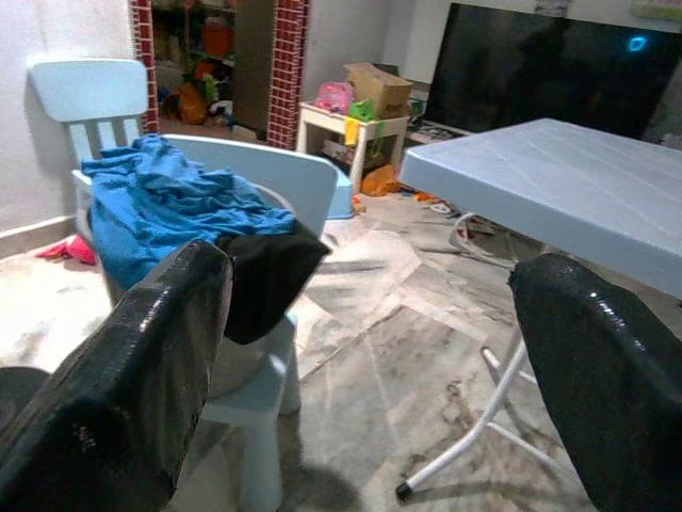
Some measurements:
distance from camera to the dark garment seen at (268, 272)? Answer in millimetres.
581 millimetres.
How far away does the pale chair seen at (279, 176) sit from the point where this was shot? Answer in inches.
33.8 inches.
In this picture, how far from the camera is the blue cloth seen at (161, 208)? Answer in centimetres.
57.6 centimetres.
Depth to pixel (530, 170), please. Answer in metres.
0.597 metres.
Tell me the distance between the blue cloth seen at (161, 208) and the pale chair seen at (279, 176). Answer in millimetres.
321 millimetres.
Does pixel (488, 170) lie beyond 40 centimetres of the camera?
Yep.
